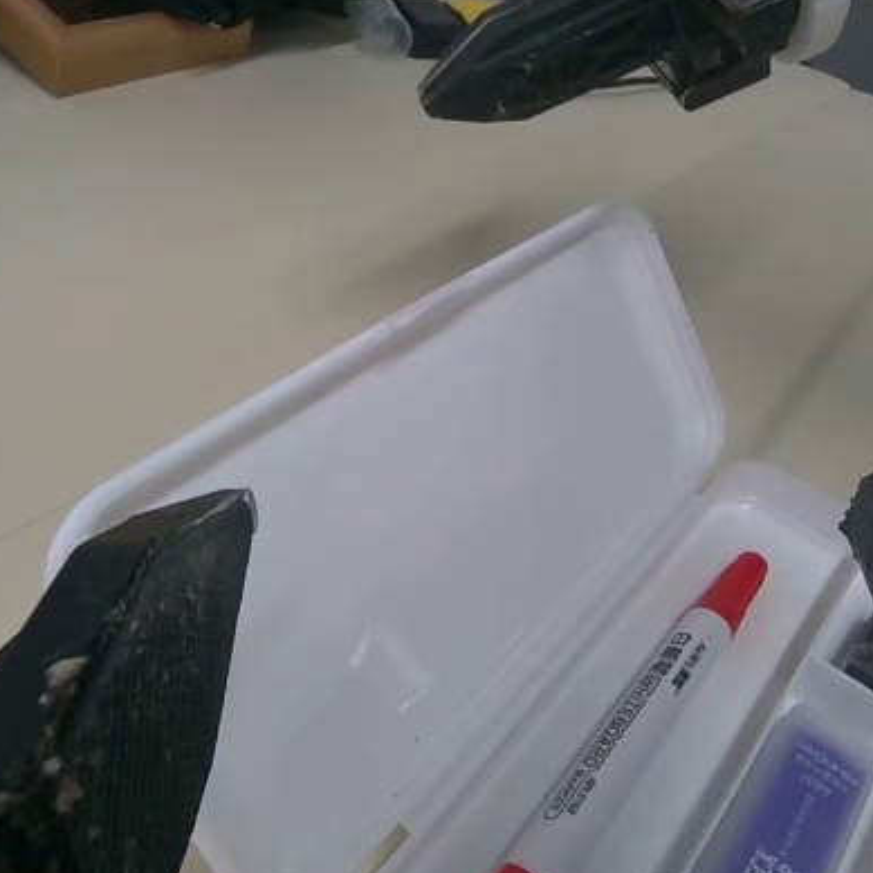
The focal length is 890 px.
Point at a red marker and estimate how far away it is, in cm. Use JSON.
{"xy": [548, 853], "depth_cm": 18.5}
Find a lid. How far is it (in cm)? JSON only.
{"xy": [384, 573], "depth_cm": 19.3}
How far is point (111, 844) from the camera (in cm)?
6.4
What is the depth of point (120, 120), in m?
0.417
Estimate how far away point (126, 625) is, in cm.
6.8
